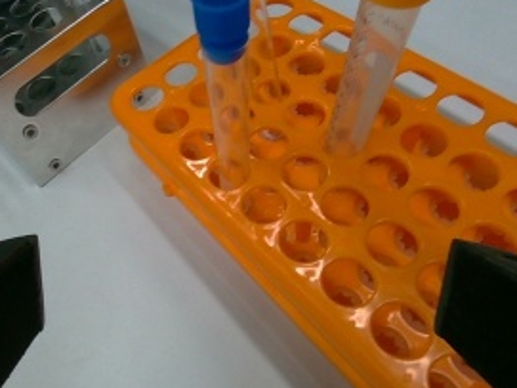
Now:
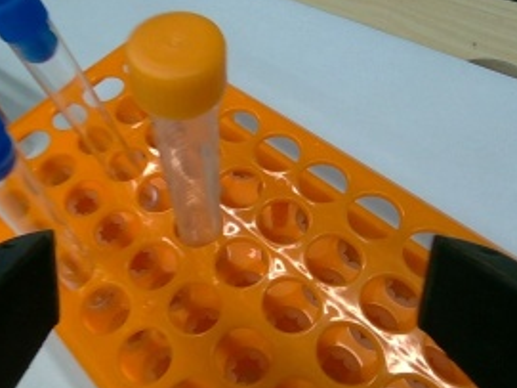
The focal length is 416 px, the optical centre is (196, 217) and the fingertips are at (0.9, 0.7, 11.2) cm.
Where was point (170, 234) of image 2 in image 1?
[318, 147]
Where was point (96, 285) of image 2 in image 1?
[252, 187]
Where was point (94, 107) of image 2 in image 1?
[263, 27]
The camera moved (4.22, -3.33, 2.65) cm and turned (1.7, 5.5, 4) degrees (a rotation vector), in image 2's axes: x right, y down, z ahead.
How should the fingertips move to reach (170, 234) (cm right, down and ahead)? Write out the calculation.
Match in image 1: (318, 147)
Lens distortion: small
Without the rotation = (318, 147) rotated by (-1.7, -5.5, -4) degrees = (271, 154)
Shift in x = 271 - 170 = 101 px
Pixels from centre = 271 - 196 = 75 px
Depth = (focal length × move right - pixels from centre × move ahead) / shift = (416 × 4.22 - 75 × 2.65) / 101 = (1755.52 - 198.75) / 101 = 1556.77 / 101 = 15.4 cm
Right of the camera = (x - centre x) × depth / focal length = (170 - 196) × 15.4 / 416 = -1.0 cm
Down from the camera = (y - centre y) × depth / focal length = (234 - 217) × 15.4 / 416 = 0.6 cm
Offset = (right, down, depth) - fingertips = (-1.0, 0.6, 15.4) - (0.9, 0.7, 11.2) = (-1.9, -0.1, 4.2) cm
Is that point where the fingertips would close? no
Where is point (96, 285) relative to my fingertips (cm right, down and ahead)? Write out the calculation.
Match in image 1: (252, 187)
Lens distortion: small
Without the rotation = (252, 187) rotated by (-1.7, -5.5, -4) degrees = (210, 197)
Shift in x = 210 - 96 = 114 px
Pixels from centre = 210 - 196 = 14 px
Depth = (focal length × move right - pixels from centre × move ahead) / shift = (416 × 4.22 - 14 × 2.65) / 114 = (1755.52 - 37.1) / 114 = 1718.42 / 114 = 15.1 cm
Right of the camera = (x - centre x) × depth / focal length = (96 - 196) × 15.1 / 416 = -3.6 cm
Down from the camera = (y - centre y) × depth / focal length = (285 - 217) × 15.1 / 416 = 2.5 cm
Offset = (right, down, depth) - fingertips = (-3.6, 2.5, 15.1) - (0.9, 0.7, 11.2) = (-4.5, 1.8, 3.9) cm
Is that point where the fingertips would close? no
